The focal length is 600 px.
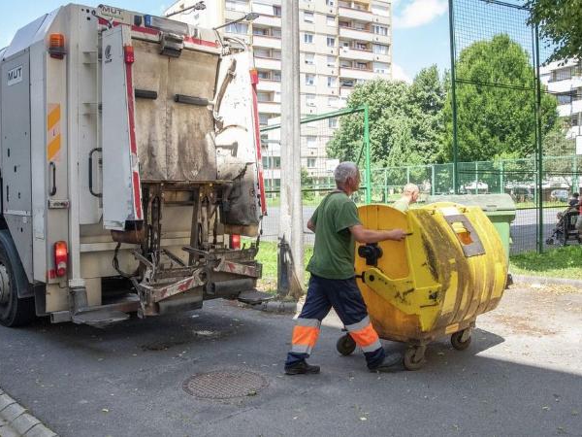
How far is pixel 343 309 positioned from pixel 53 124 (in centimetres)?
325

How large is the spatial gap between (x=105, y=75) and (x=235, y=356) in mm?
2920

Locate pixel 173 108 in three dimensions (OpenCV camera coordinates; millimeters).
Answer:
(-1274, -1190, 6463)

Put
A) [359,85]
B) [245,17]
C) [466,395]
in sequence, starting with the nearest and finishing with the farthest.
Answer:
[466,395] → [245,17] → [359,85]

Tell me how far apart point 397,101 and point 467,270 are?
1844 inches

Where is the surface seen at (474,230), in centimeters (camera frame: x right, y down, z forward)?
(166, 11, 556)

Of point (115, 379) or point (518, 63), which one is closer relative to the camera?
point (115, 379)

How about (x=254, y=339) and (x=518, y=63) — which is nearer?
(x=254, y=339)

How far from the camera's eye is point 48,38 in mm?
5603

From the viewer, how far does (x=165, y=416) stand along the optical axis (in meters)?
4.20

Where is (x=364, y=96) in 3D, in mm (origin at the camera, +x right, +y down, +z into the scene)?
(6232, -10402, 51991)

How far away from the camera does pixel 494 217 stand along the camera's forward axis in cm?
943

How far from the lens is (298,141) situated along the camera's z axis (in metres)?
8.31

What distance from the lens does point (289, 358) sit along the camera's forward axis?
5058 mm

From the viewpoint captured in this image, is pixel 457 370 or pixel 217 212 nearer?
pixel 457 370

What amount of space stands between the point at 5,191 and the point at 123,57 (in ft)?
7.63

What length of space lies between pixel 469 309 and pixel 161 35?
397 centimetres

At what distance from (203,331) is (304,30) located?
214 ft

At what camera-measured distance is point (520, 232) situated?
13151 millimetres

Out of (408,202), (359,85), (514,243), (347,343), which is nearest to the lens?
(347,343)

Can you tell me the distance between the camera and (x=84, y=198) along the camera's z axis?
5.83 m

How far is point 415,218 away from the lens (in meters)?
5.04

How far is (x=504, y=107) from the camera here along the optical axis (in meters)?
21.6
